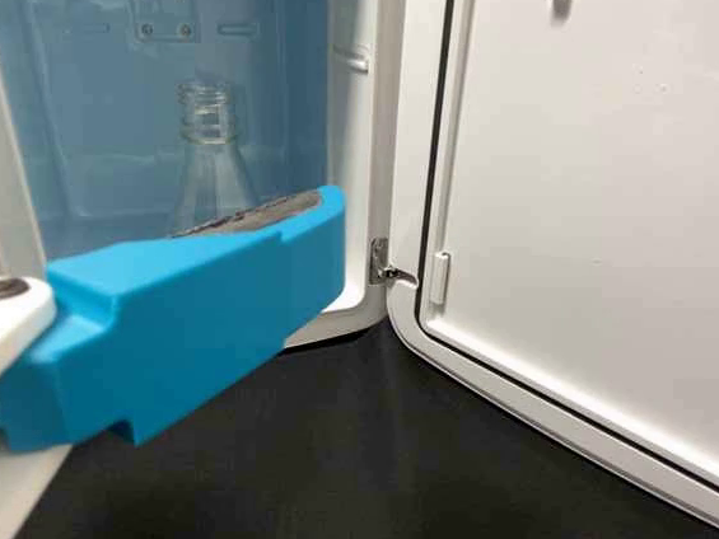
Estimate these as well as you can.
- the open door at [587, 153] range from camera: 259 millimeters.
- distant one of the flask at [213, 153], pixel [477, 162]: The flask at [213, 153].
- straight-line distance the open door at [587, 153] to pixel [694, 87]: 49 millimeters.
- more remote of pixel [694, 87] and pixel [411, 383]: Pixel [411, 383].
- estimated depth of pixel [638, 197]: 248 millimeters.
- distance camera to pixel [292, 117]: 519 millimeters.
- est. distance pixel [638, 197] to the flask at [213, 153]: 258 millimeters.
